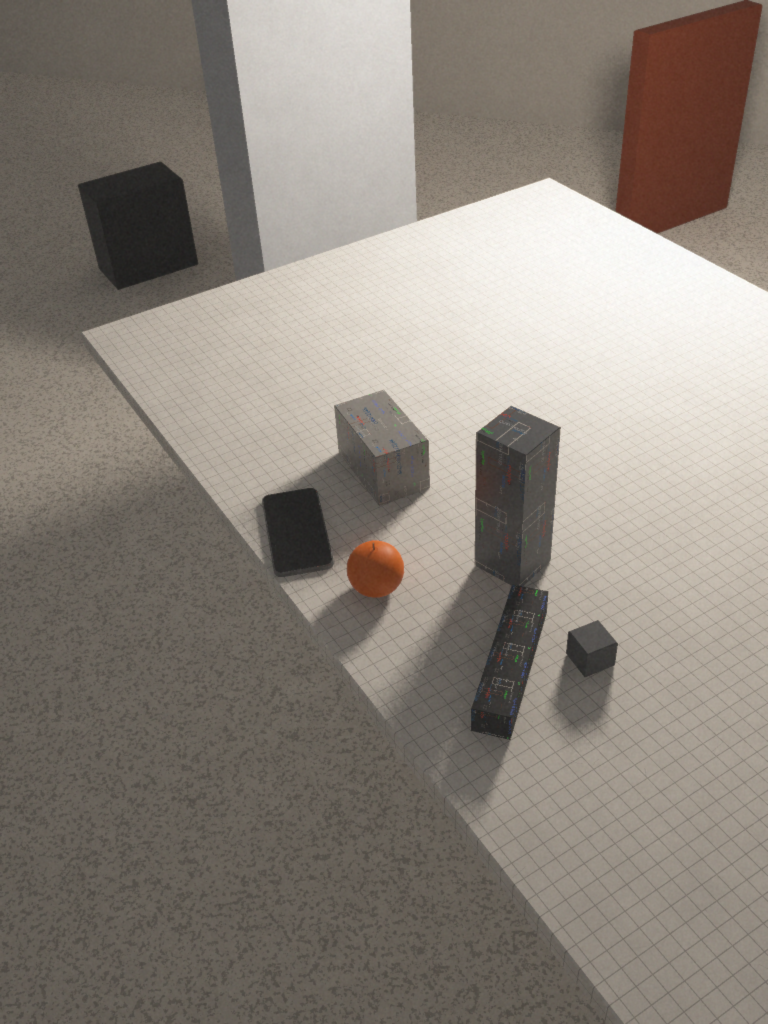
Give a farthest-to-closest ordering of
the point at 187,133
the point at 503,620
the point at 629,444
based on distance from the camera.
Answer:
the point at 187,133 → the point at 629,444 → the point at 503,620

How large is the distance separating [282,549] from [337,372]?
40.9cm

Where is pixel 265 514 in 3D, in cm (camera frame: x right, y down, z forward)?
(-15.4, 0.3, 135.6)

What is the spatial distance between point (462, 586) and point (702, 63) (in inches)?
91.06

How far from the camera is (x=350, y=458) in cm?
141.7

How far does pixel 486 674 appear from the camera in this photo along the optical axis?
1099mm

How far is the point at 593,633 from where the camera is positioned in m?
1.133

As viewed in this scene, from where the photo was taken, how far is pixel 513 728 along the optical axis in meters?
1.086

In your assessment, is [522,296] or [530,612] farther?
[522,296]

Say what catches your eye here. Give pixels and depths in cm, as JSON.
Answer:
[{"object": "box", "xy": [509, 662], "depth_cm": 110.9}]

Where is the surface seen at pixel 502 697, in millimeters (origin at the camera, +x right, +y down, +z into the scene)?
(122, 191, 1075)

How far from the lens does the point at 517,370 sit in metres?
1.592

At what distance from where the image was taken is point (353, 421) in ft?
4.514

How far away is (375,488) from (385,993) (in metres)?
0.748

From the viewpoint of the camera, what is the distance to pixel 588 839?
38.97 inches

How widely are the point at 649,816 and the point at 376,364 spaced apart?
854 millimetres

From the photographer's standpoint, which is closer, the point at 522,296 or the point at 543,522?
the point at 543,522

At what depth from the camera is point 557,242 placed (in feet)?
6.222
